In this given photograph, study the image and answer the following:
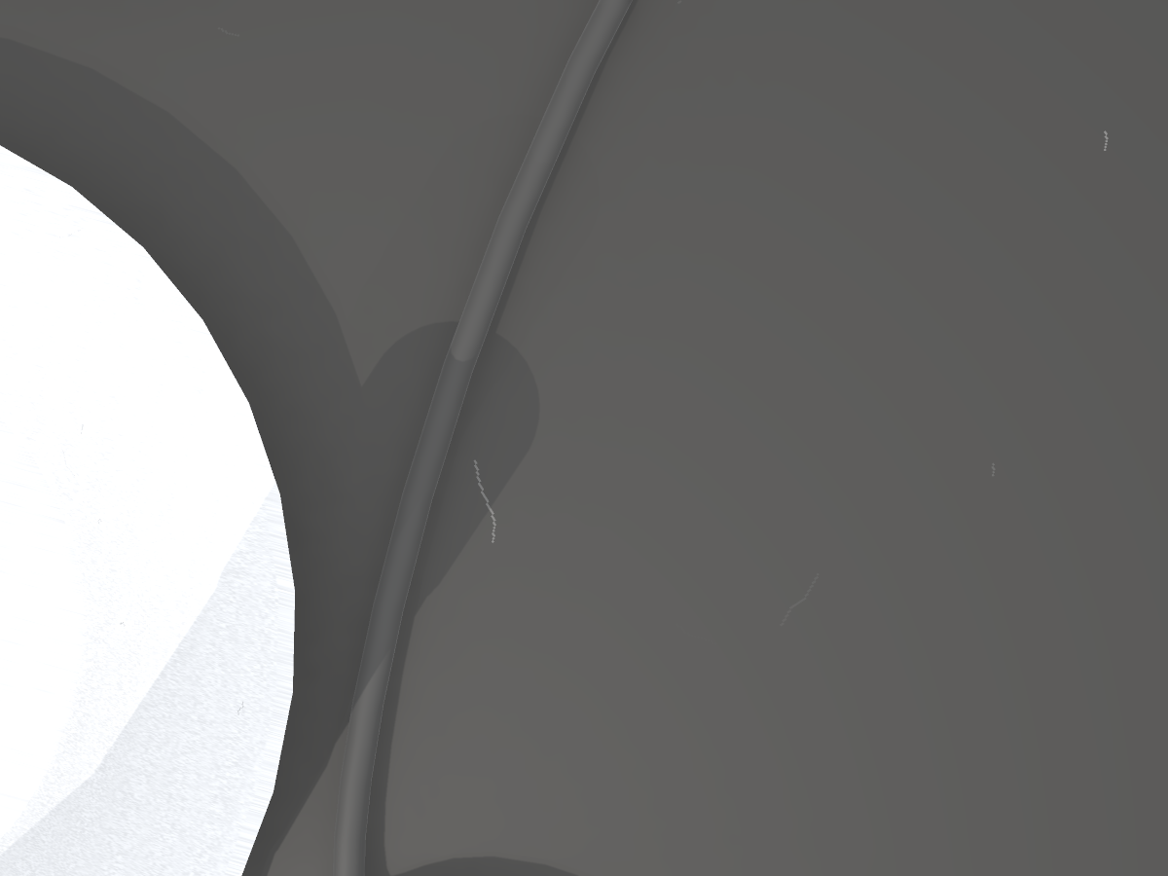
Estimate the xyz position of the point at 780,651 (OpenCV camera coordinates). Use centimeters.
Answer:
(4.1, 4.5, 24.1)

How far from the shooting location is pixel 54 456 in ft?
0.783

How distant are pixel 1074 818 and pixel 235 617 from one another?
0.178 m

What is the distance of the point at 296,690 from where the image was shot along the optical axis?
24.0cm

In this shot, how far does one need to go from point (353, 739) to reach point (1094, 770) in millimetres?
154

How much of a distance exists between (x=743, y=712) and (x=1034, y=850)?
6.7 centimetres

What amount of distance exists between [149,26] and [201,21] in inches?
0.46

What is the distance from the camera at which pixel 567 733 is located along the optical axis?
23.9cm

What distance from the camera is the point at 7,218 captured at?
9.20 inches

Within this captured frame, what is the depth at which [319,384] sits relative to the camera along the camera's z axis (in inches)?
9.67

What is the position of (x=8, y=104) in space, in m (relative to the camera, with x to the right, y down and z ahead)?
(-0.127, -0.073, 0.251)

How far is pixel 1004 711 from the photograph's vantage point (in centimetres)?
24.0

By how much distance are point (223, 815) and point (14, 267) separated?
0.391ft

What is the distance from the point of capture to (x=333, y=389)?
24.6 cm

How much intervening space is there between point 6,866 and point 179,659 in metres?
0.056

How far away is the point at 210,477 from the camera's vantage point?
0.229m

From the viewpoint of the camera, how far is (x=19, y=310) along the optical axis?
9.28 inches

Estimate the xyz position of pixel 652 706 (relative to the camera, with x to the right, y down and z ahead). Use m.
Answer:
(0.014, 0.056, 0.240)
